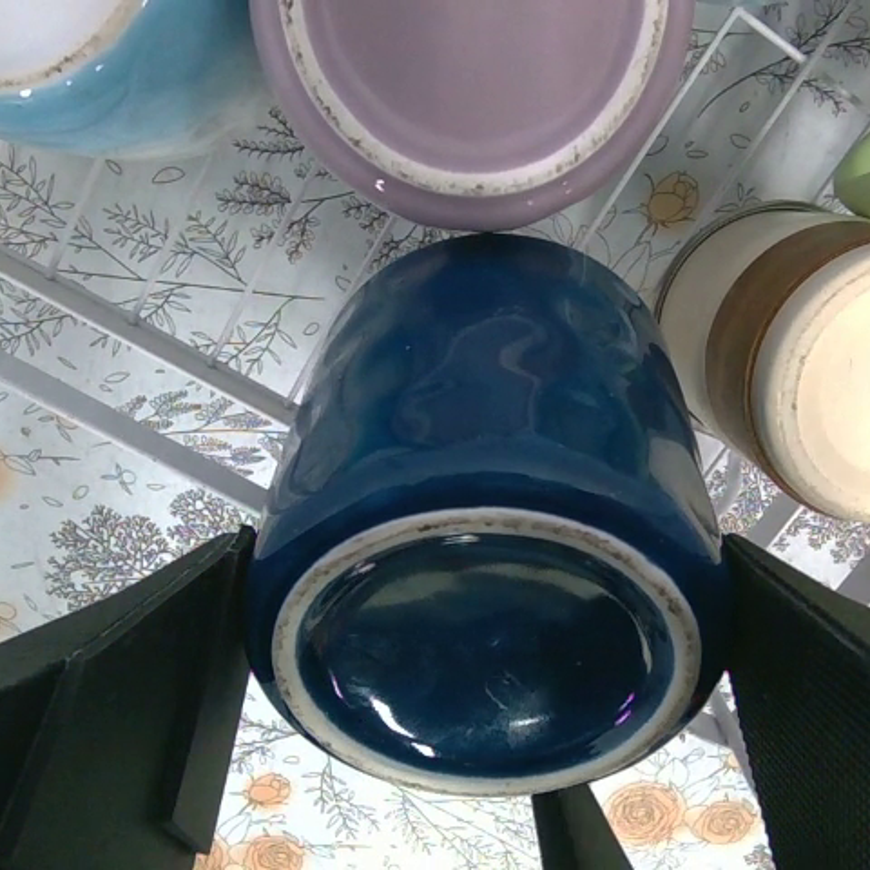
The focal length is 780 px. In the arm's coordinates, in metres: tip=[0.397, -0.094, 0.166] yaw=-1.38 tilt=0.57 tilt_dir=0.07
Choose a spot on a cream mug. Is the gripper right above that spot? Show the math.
Cream mug: pixel (858, 334)
Spot straight below the gripper: (485, 541)
Gap right in the picture ≈ 0.081 m
Gap up in the picture ≈ 0.035 m
Picture right, in the arm's axes = (cos(yaw), sin(yaw)) = (cos(-1.38), sin(-1.38)) = (0.190, -0.982)
Picture up, in the arm's axes = (-sin(yaw), cos(yaw)) = (0.982, 0.190)
Move = gap right × picture right + gap up × picture up = 0.081 × (0.190, -0.982) + 0.035 × (0.982, 0.190) = (0.050, -0.073) m
Target = tip + move = (0.397, -0.094) + (0.050, -0.073) = (0.447, -0.167) m
Length of the move = √(0.050² + (-0.073)²) = 0.088 m
Lined up (within 0.02 m)? 0.088 ≥ 0.02, so no
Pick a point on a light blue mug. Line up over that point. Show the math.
Light blue mug: pixel (89, 77)
Spot straight below the gripper: (485, 541)
Gap right in the picture ≈ -0.069 m
Gap up in the picture ≈ 0.084 m
Picture right, in the arm's axes = (cos(yaw), sin(yaw)) = (cos(-1.38), sin(-1.38)) = (0.190, -0.982)
Picture up, in the arm's axes = (-sin(yaw), cos(yaw)) = (0.982, 0.190)
Move = gap right × picture right + gap up × picture up = -0.069 × (0.190, -0.982) + 0.084 × (0.982, 0.190) = (0.069, 0.084) m
Target = tip + move = (0.397, -0.094) + (0.069, 0.084) = (0.466, -0.010) m
Length of the move = √(0.069² + 0.084²) = 0.109 m
Lined up already (within 0.02 m)? 0.109 ≥ 0.02, so no
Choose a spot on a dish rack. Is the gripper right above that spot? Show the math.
Dish rack: pixel (26, 263)
Spot straight below the gripper: (485, 541)
Gap right in the picture ≈ -0.153 m
Gap up in the picture ≈ 0.042 m
Picture right, in the arm's axes = (cos(yaw), sin(yaw)) = (cos(-1.38), sin(-1.38)) = (0.190, -0.982)
Picture up, in the arm's axes = (-sin(yaw), cos(yaw)) = (0.982, 0.190)
Move = gap right × picture right + gap up × picture up = -0.153 × (0.190, -0.982) + 0.042 × (0.982, 0.190) = (0.012, 0.158) m
Target = tip + move = (0.397, -0.094) + (0.012, 0.158) = (0.409, 0.064) m
Length of the move = √(0.012² + 0.158²) = 0.158 m
Lined up (within 0.02 m)? 0.158 ≥ 0.02, so no
